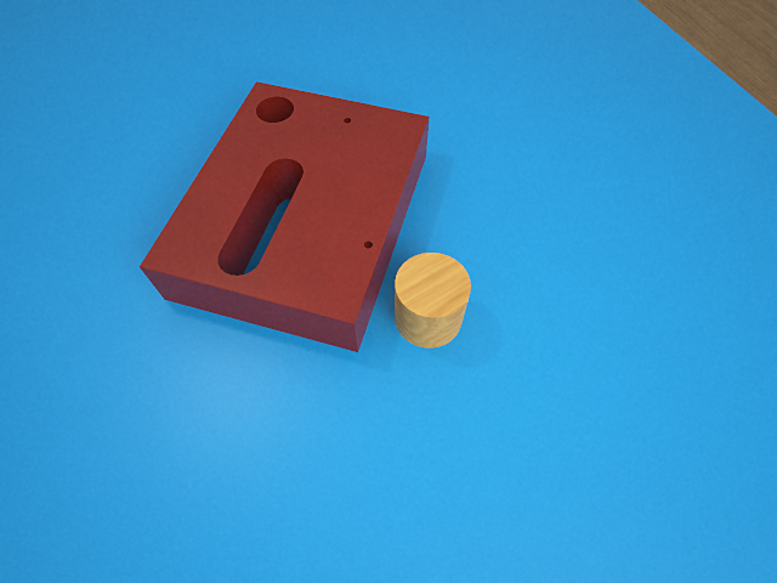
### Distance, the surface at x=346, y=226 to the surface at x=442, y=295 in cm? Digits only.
7.5

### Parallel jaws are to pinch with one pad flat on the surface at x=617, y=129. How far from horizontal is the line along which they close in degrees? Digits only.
90

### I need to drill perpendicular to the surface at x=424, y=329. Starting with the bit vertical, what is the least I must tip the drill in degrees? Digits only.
90

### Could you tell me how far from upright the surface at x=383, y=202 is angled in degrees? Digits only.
90

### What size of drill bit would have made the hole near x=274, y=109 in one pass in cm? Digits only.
2.7

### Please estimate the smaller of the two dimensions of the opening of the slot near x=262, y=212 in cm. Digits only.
2.6

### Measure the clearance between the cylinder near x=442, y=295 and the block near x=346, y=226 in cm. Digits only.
1.4

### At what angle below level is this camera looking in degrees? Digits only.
60

